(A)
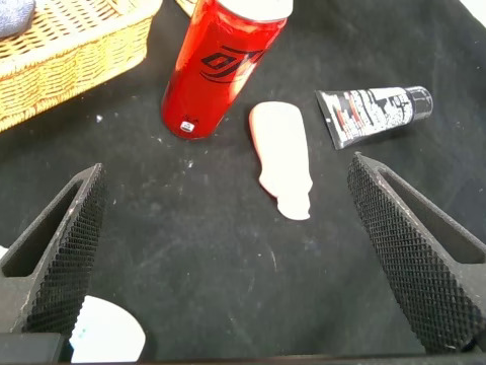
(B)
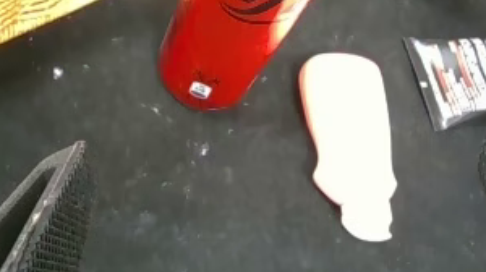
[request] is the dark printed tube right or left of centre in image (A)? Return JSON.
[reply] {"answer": "right"}
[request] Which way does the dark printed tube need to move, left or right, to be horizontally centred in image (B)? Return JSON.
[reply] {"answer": "left"}
